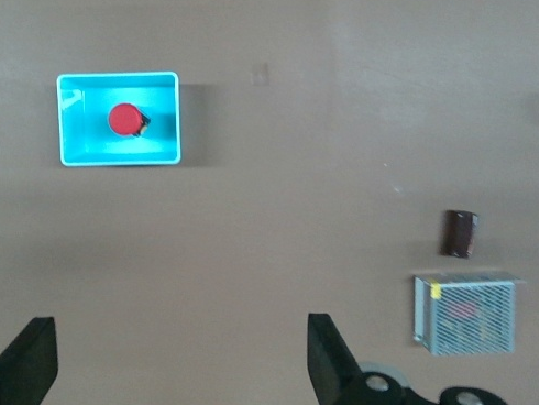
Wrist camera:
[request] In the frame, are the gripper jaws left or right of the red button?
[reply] right
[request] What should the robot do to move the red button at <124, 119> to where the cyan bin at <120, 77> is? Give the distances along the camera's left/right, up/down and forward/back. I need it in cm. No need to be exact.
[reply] 1 cm left, 5 cm up and 3 cm forward
